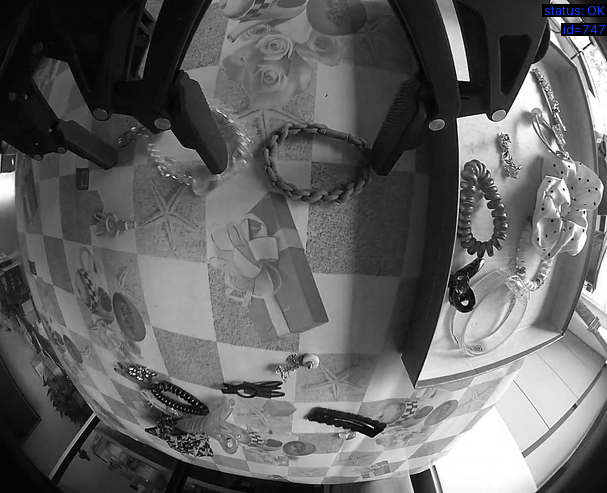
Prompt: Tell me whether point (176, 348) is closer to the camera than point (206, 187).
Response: no

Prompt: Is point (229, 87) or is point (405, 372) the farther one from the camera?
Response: point (405, 372)

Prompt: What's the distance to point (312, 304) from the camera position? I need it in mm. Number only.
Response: 147

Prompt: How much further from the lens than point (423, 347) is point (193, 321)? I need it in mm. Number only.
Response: 38

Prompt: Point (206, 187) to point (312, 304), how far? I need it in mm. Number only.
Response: 100

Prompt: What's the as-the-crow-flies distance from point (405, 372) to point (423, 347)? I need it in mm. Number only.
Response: 64

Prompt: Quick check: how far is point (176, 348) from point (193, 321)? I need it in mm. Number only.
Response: 43

